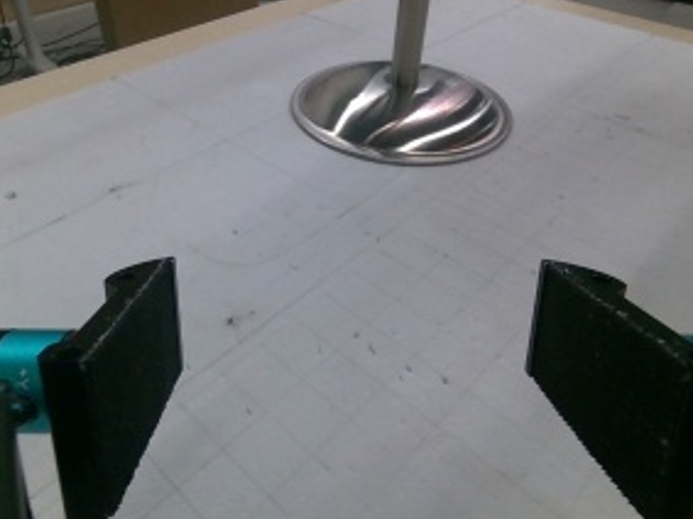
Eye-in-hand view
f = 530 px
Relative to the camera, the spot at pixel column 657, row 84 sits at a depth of 0.428 metres.
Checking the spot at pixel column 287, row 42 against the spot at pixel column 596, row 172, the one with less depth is the spot at pixel column 596, row 172.
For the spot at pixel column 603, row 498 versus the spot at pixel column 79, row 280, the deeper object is the spot at pixel column 79, row 280.
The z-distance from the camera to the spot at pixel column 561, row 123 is 0.369 metres.
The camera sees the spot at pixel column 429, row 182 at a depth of 0.307 metres.
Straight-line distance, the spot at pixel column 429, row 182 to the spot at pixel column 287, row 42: 0.222 metres.
